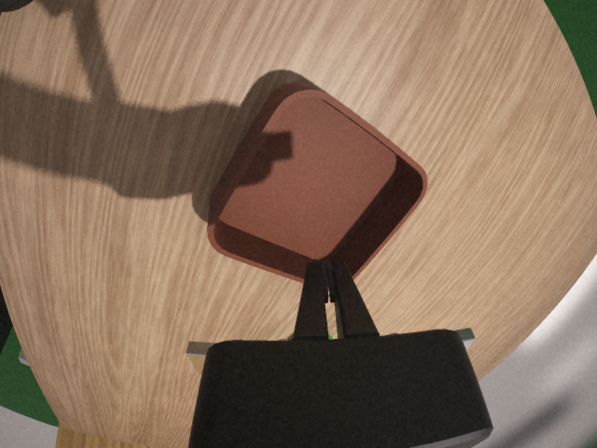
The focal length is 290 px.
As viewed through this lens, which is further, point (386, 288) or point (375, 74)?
point (386, 288)

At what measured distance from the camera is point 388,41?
0.548 feet

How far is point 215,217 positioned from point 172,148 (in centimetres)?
5.7

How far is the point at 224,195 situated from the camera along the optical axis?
0.166m

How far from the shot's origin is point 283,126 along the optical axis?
0.185m

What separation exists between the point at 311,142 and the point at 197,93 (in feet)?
0.272

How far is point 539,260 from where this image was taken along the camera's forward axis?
395 millimetres

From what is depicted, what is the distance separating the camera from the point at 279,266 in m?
0.213

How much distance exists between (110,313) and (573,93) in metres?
0.582

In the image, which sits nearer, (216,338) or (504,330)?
(216,338)

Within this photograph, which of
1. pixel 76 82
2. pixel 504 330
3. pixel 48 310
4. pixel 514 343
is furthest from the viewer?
pixel 514 343

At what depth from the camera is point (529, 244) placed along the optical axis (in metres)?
0.351

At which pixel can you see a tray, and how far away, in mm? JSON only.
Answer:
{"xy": [312, 188], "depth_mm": 216}

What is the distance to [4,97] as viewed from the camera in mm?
117

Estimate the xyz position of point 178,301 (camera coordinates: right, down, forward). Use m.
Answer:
(-0.113, 0.074, 0.254)

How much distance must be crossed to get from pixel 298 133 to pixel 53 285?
10.54 inches

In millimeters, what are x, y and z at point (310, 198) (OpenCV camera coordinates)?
(9, -19, 220)

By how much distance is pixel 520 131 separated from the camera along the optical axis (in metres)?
0.232
